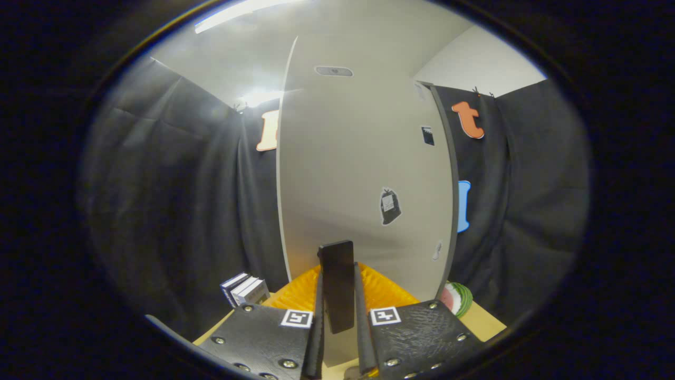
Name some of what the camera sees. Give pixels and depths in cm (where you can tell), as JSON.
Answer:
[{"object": "dark edge strip", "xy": [455, 184]}, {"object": "watermelon-slice toy", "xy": [456, 298], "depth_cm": 44.8}, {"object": "dark bag-shaped sticker", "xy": [390, 207]}, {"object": "shoe cabinet door", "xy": [364, 158]}]

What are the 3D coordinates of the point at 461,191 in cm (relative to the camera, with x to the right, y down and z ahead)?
(61.1, -2.9, 73.7)

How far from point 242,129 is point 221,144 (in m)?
0.212

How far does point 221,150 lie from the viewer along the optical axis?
75.8 cm

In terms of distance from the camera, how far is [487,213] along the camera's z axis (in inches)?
28.23

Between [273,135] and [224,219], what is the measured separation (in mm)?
609

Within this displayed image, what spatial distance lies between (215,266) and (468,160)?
1448mm

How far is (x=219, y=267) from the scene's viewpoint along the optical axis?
0.648m

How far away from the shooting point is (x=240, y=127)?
2.925ft

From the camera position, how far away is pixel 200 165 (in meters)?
0.630

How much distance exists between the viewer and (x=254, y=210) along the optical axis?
0.870 meters

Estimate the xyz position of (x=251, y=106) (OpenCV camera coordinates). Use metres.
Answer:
(-0.630, -0.725, 0.930)

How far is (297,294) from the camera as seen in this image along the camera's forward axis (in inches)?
3.61

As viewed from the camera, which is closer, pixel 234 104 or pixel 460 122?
pixel 460 122

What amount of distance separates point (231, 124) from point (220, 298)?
3.757 feet

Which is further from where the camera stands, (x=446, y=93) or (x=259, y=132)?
(x=259, y=132)

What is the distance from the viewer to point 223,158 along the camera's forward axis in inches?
30.58
